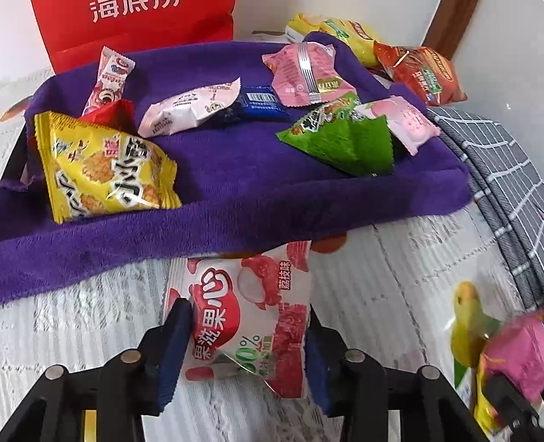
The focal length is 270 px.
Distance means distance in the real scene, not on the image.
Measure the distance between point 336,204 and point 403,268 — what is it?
0.069 metres

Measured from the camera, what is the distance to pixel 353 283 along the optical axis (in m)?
0.146

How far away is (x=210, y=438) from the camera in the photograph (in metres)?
0.089

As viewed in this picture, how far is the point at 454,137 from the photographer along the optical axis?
22.3 centimetres

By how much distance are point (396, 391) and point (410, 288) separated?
0.102 m

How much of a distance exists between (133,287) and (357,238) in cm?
13.5

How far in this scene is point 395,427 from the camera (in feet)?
0.329

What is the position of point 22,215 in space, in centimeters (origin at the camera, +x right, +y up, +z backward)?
(-15.0, 0.7, -10.9)

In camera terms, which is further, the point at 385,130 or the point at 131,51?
the point at 131,51

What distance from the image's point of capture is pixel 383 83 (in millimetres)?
323

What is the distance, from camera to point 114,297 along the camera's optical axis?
11.7cm

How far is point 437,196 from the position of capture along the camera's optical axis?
0.559 ft

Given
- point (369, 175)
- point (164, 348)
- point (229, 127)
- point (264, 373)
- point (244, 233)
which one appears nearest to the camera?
point (164, 348)

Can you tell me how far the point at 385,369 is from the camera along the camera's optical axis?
0.237ft

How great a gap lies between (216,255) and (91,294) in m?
0.073

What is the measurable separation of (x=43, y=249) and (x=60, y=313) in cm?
4.0

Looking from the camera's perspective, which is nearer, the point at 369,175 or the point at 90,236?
the point at 90,236

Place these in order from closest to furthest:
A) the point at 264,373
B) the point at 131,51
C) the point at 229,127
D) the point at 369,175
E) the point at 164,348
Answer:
the point at 164,348 → the point at 264,373 → the point at 369,175 → the point at 229,127 → the point at 131,51

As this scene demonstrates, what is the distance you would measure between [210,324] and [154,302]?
38 mm

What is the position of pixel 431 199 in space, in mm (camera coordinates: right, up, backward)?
(118, 17, -172)

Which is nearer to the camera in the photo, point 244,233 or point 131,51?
point 244,233

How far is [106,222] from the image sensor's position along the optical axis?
10.1cm

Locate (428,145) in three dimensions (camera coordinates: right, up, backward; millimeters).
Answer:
(134, 65, -191)
